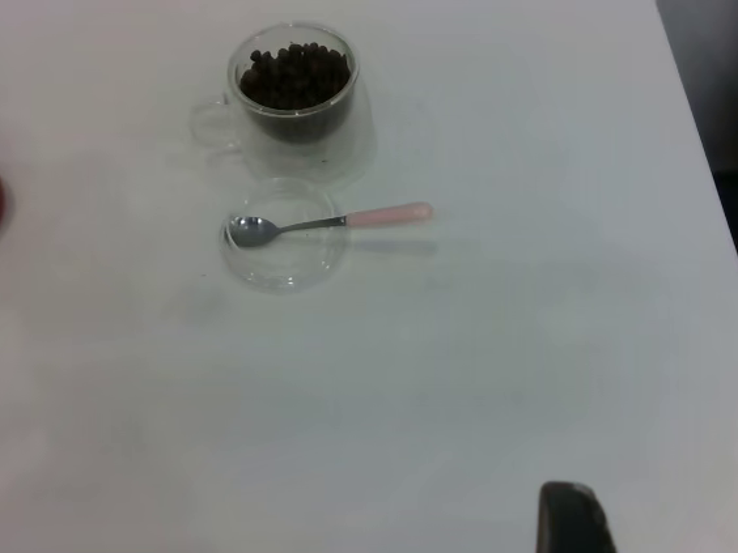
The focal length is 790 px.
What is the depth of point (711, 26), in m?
0.99
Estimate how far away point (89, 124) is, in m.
0.61
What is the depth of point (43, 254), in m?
0.56
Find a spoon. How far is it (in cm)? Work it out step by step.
Location: (253, 232)
Endpoints: (229, 233), (429, 217)
Size in pixels = √((429 - 229)² + (233 - 217)²) = 201 px
Physical size ≈ 14.0 cm
Depth = focal length · physical size / size in pixels = 790 · 14.0 / 201 = 55.0 cm
